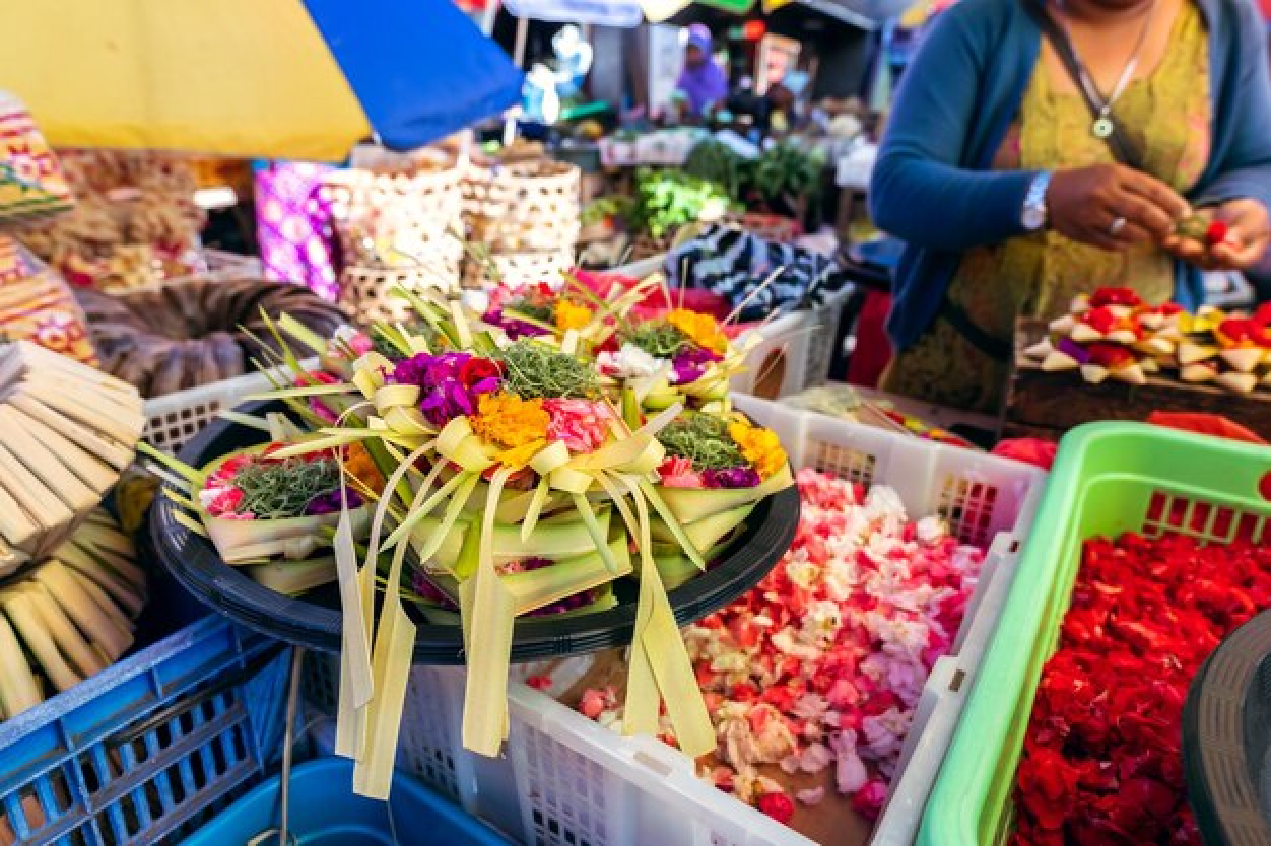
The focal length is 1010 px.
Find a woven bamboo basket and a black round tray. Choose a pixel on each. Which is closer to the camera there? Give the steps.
Woven bamboo basket: at (396, 214), depth ≈ 158.0 cm
Black round tray: at (449, 640), depth ≈ 56.7 cm
Compare the depths: 56.7 < 158.0
Closer to the camera: black round tray
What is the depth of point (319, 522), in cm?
62.6
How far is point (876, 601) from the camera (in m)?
0.814
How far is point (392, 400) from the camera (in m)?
0.614
